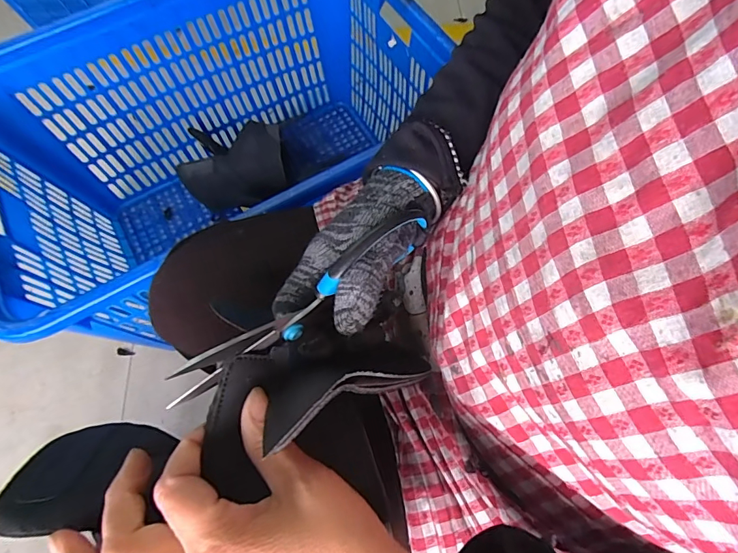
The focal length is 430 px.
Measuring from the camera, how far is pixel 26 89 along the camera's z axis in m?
0.752

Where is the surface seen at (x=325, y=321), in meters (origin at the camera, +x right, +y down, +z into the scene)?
(-0.029, 0.030, 0.298)

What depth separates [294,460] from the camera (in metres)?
0.225

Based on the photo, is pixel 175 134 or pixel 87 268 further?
pixel 175 134

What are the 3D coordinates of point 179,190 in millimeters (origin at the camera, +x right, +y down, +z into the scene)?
(-444, -205, 1031)

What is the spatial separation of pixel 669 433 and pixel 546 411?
5.9 centimetres

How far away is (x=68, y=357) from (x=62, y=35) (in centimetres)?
59.8

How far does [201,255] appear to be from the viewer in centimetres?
45.8

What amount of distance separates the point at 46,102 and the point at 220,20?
347 millimetres

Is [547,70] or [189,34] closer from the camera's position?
[547,70]

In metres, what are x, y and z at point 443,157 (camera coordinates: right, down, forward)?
(0.053, -0.085, 0.304)

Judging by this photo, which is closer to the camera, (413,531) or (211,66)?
(413,531)

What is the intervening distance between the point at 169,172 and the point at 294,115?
32.7 centimetres

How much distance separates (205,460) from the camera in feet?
0.758

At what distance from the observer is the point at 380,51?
2.707ft

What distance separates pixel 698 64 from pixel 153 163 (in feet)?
3.498

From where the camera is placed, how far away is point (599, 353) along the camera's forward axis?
0.163 m

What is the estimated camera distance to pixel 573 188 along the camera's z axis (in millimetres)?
170

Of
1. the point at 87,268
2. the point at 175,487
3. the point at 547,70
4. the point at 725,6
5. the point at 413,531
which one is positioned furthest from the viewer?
the point at 87,268

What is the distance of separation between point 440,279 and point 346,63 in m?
0.870

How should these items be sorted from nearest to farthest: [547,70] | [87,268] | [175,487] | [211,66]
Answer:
[547,70] < [175,487] < [87,268] < [211,66]

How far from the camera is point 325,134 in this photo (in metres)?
1.069

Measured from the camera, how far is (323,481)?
0.218 meters
